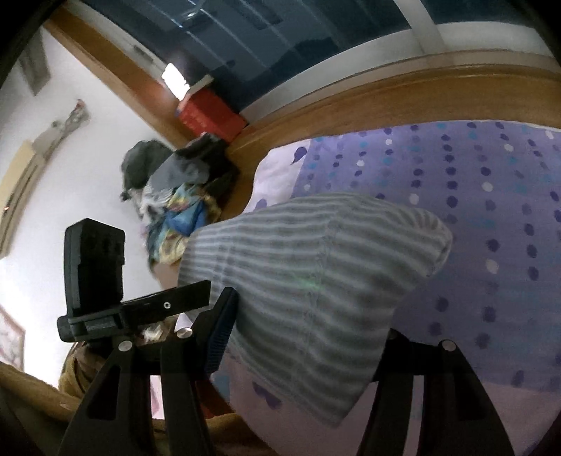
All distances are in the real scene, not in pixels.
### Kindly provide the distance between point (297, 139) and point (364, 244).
about 13.9 inches

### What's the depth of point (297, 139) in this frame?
about 15.2 inches

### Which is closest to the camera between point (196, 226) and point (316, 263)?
point (316, 263)

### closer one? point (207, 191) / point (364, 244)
point (364, 244)

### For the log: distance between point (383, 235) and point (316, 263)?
about 1.3 inches

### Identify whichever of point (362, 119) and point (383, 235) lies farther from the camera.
point (362, 119)

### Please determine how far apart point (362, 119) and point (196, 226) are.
about 16.9 inches

